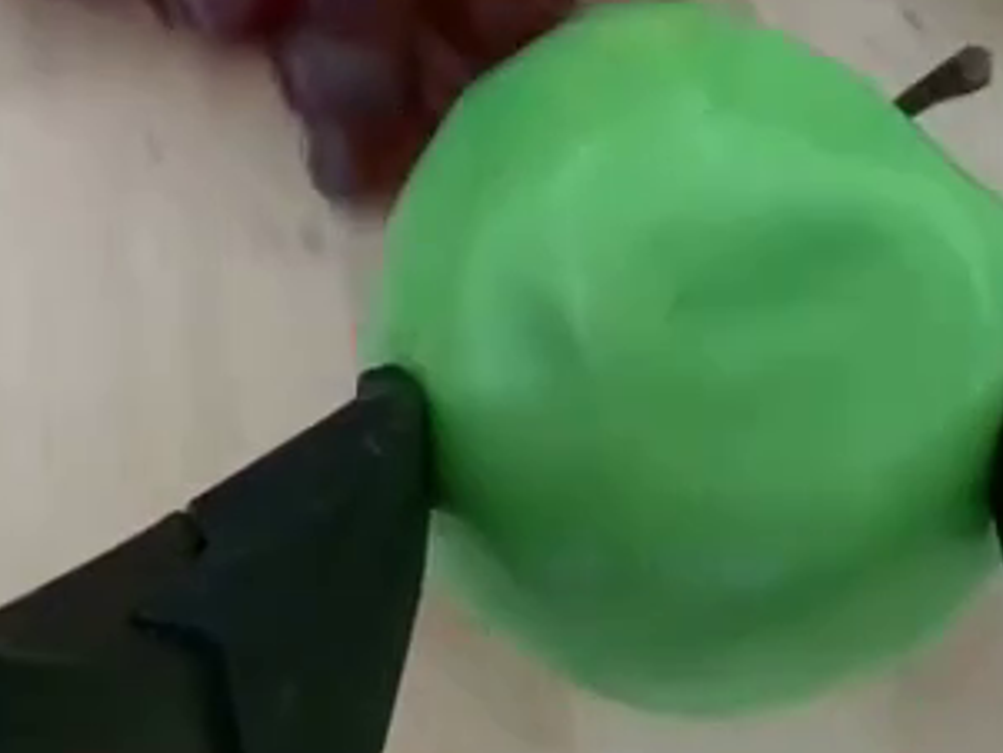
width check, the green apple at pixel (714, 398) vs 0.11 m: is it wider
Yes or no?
No

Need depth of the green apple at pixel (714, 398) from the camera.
0.092 m from the camera.

